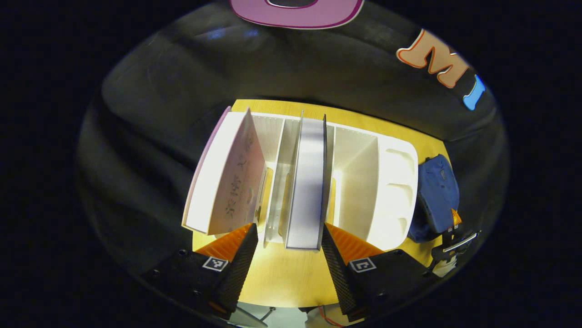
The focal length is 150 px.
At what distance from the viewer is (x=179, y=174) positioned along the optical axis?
47.4 centimetres

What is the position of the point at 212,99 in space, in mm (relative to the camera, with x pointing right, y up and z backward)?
(-244, 234, -353)

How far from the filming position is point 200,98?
322 millimetres

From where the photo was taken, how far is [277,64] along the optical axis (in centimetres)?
27.0

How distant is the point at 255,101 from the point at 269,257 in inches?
19.46

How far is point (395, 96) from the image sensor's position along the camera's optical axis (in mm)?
315

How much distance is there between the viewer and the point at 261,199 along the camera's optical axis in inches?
12.90

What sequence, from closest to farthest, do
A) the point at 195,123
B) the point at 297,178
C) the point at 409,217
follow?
the point at 297,178 < the point at 409,217 < the point at 195,123

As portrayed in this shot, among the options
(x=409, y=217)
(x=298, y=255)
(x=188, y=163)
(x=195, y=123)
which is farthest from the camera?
(x=188, y=163)

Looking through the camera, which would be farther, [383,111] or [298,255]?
[383,111]

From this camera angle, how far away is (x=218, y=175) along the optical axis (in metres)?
0.13

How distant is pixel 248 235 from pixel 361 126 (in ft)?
1.56

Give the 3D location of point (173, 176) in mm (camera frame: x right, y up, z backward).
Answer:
(-478, -41, -443)

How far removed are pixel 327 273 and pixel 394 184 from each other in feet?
0.93

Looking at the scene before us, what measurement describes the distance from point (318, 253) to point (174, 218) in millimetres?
613

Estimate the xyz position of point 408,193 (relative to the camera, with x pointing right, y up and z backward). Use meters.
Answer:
(0.215, -0.054, -0.202)

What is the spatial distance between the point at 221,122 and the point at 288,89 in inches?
11.92

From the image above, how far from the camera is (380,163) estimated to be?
21.3cm

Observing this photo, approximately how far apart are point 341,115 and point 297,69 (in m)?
0.23

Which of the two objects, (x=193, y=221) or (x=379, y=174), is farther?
(x=379, y=174)

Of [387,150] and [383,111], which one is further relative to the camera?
[383,111]

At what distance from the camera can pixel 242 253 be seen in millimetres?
87

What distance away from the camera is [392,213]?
0.19 meters
